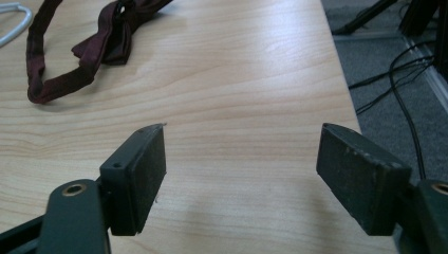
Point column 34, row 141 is 0 mm above the table.
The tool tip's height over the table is 23 mm.
